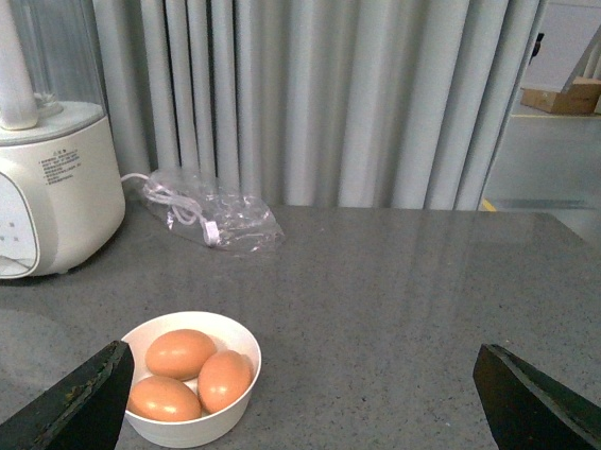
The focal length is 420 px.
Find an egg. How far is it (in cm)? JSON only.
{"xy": [177, 355], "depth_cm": 34.4}
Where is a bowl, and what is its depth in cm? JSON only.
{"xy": [229, 334], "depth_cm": 36.7}
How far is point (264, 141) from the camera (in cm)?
67.5
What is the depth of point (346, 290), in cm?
48.9
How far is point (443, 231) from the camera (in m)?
0.62
